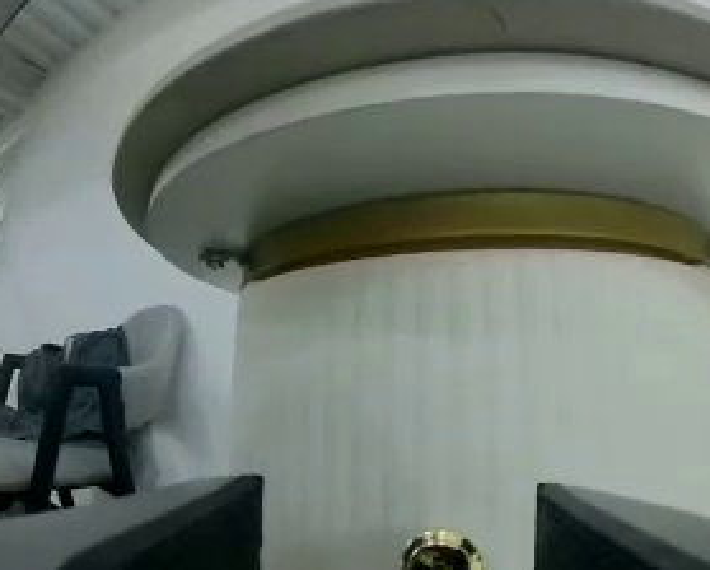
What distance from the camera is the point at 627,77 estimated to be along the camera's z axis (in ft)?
0.268

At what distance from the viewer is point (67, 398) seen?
54.6 cm

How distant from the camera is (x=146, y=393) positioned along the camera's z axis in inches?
26.92

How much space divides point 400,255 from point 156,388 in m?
0.738

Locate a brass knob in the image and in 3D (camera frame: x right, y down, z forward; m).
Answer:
(444,563), at (0.029, 0.097, 0.113)

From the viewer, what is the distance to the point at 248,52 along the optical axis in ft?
0.336

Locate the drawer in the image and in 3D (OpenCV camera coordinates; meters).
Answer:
(469, 416), at (0.039, 0.045, 0.124)

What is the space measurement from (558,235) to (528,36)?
0.238ft

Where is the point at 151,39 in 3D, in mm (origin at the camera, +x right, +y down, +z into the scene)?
(-912, -1068, 1453)

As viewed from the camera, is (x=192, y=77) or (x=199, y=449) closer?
(x=192, y=77)

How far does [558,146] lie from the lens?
0.351 ft

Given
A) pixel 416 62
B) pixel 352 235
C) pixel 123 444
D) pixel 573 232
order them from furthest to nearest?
1. pixel 123 444
2. pixel 352 235
3. pixel 573 232
4. pixel 416 62

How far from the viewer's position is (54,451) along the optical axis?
51.3 centimetres

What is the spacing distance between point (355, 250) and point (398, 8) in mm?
90

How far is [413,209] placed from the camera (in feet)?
0.474

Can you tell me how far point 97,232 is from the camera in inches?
47.24

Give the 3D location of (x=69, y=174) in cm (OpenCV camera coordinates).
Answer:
(-121.5, -46.8, 143.8)

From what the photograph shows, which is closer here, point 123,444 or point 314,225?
point 314,225
